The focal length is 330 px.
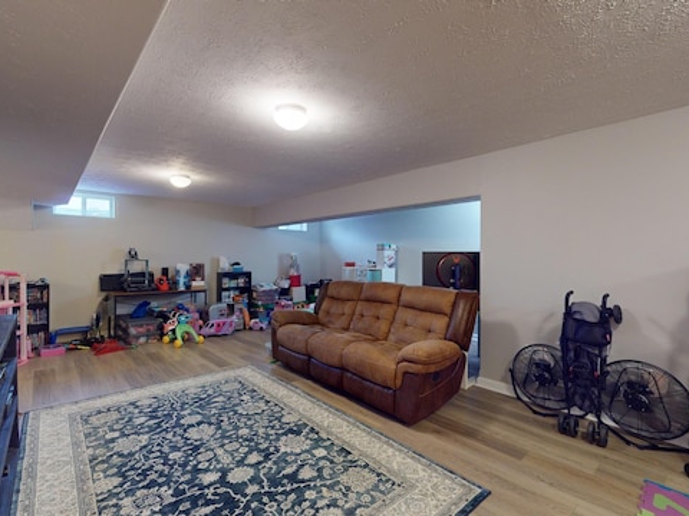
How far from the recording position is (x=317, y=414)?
2591 mm

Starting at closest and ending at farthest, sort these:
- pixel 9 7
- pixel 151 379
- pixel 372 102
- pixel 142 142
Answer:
pixel 9 7
pixel 372 102
pixel 142 142
pixel 151 379

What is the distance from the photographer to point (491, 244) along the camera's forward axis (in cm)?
322

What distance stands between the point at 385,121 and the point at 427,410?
7.36 ft

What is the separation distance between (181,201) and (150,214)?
1.82ft

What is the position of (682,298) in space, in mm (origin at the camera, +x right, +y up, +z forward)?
(2294, -277, 2267)

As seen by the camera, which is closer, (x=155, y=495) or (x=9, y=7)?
(x=9, y=7)

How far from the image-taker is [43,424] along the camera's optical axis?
7.69 feet

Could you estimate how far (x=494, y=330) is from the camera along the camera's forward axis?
3.17 m

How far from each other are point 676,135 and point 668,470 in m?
2.15

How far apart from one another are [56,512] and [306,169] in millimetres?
3285

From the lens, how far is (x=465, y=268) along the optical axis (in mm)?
3522

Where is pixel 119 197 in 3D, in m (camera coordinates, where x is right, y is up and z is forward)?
(-3.54, 0.96, 5.07)

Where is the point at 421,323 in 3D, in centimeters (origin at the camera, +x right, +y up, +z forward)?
(74, -63, 318)

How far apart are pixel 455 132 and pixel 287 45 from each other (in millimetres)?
1607

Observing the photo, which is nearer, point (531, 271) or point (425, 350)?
point (425, 350)

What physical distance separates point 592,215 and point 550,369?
127 cm

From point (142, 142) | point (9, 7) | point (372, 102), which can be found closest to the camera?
point (9, 7)

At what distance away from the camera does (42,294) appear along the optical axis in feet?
13.9

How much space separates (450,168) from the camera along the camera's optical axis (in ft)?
11.3

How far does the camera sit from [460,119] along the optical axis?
7.92 ft

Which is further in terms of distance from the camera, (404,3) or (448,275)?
(448,275)

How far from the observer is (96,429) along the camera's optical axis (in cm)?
232
